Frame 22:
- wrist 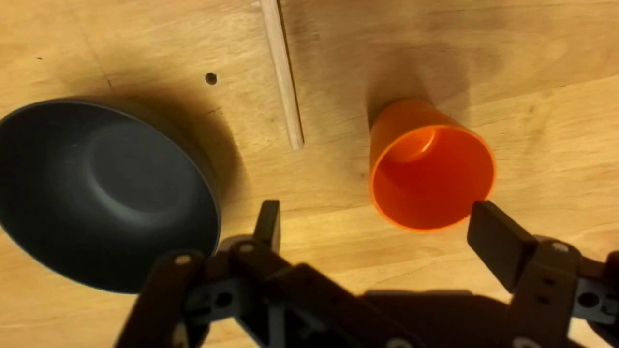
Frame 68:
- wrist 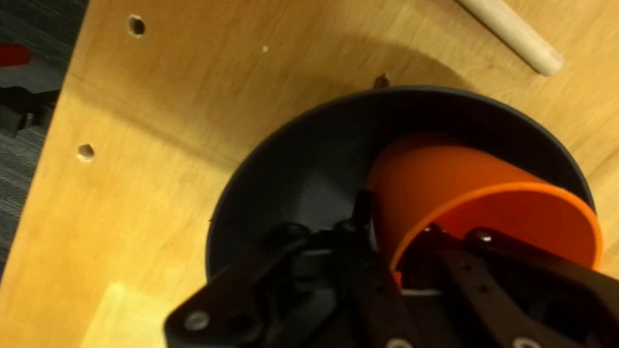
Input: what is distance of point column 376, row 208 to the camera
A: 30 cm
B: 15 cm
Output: B
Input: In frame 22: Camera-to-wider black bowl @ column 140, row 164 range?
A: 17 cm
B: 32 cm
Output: B
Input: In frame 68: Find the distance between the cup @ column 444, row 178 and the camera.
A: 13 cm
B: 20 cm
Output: A
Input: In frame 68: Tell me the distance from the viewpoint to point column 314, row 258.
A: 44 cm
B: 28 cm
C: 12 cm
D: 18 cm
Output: C
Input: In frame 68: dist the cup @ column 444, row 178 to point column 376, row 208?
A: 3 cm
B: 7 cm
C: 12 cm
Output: A
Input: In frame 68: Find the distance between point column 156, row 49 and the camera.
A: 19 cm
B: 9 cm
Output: A
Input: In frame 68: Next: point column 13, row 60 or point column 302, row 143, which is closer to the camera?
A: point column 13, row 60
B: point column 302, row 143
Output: B
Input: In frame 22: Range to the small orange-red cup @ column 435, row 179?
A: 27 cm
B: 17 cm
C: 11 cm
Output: A
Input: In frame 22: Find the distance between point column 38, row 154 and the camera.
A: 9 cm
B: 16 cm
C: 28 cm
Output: C
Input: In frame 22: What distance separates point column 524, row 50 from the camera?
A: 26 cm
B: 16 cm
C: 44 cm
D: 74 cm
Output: A
